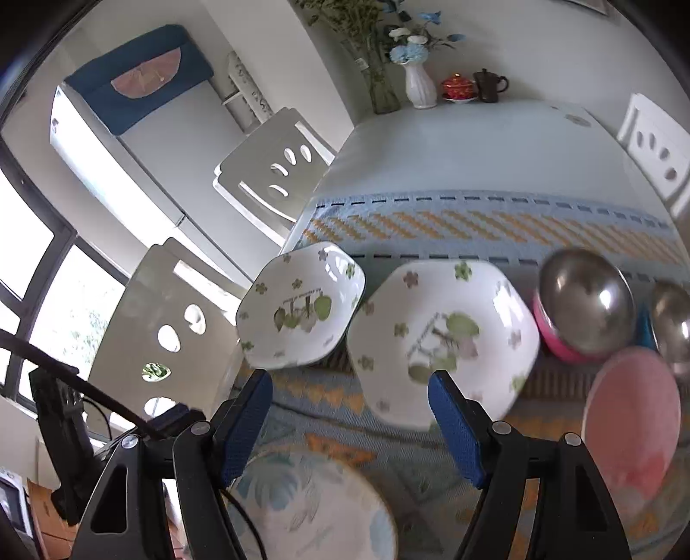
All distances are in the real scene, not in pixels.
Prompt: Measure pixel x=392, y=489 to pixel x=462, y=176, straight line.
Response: Approx. 0.480 m

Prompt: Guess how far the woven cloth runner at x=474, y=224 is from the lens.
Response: Approx. 0.340 m

